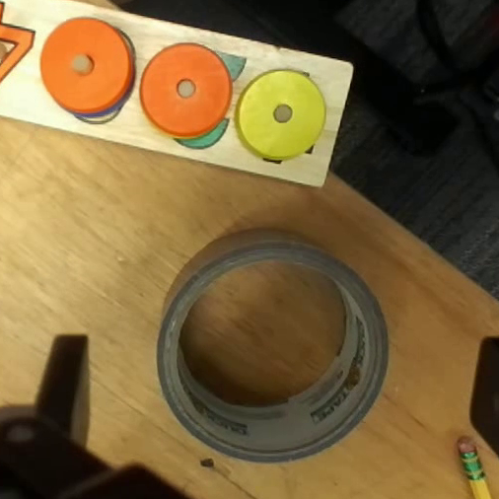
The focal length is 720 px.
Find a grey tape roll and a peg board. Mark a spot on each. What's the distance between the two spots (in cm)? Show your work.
Grey tape roll: pixel (274, 433), depth ≈ 30.6 cm
Peg board: pixel (37, 12), depth ≈ 30.7 cm
Offset in the image plane ≈ 20.5 cm
Depth offset = 30.7 − 30.6 = 0.1 cm
Straight-line distance = √(offset in the image plane² + depth offset²) = √(20.5² + 0.1²) = 20.5 cm
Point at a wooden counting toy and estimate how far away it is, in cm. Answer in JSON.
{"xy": [72, 66], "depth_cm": 28.3}
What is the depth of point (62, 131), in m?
0.326
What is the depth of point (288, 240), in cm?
28.7
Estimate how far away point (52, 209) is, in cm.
33.2
